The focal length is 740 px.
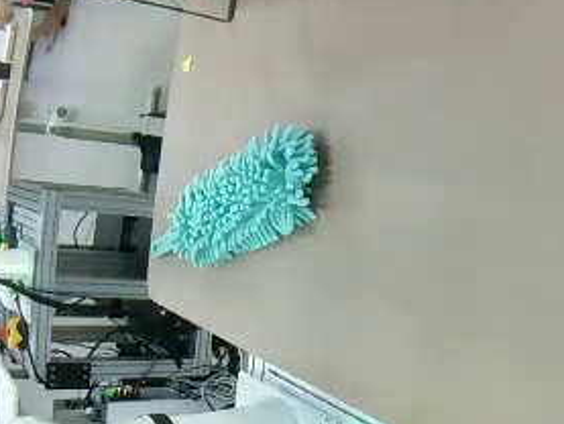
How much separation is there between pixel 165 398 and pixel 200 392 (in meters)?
0.130

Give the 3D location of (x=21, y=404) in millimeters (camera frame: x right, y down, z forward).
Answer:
(-915, 629, 2378)

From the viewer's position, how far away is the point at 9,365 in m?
2.471

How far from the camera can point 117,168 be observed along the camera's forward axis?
11.404 ft

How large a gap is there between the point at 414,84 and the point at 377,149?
71 millimetres

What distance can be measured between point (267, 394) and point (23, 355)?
1602 millimetres

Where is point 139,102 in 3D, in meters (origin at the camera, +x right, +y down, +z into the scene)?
(-0.684, -0.521, 3.453)

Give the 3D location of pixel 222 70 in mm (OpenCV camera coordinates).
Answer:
(-79, -183, 946)

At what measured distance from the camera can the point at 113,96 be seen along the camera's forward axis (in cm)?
377.4

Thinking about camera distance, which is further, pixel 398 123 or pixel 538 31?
pixel 398 123

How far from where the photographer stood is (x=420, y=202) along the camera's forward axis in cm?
61.5

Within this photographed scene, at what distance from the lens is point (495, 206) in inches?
21.41

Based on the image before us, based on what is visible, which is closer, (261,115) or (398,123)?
(398,123)

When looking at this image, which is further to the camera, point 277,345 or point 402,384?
point 277,345

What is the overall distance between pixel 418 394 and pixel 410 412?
2.0 cm

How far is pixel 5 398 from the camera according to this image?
2.412 metres

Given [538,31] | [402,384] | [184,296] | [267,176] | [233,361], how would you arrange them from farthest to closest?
1. [233,361]
2. [184,296]
3. [267,176]
4. [402,384]
5. [538,31]

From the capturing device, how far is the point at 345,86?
0.720 meters

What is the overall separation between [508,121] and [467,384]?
0.208 meters

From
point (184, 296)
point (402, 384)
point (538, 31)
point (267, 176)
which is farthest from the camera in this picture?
point (184, 296)

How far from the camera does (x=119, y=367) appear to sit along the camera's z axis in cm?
242.0

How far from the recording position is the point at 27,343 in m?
2.258

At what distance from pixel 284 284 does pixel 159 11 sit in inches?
112.89
